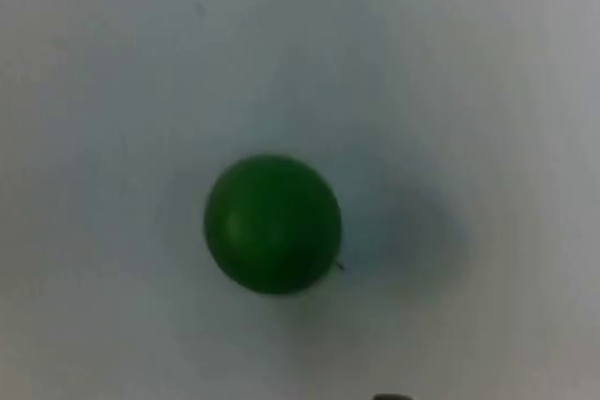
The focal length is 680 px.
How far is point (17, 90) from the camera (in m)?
0.26
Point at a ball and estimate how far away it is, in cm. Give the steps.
Pixel: (273, 223)
Edge pixels: (203, 224), (341, 224)
Apparent size = 341 − 203 = 138 px
True size ≈ 4.4 cm
Distance = focal length × true size / apparent size = 680 × 4.4 / 138 = 21.7 cm
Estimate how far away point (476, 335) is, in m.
0.23
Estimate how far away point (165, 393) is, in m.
0.25
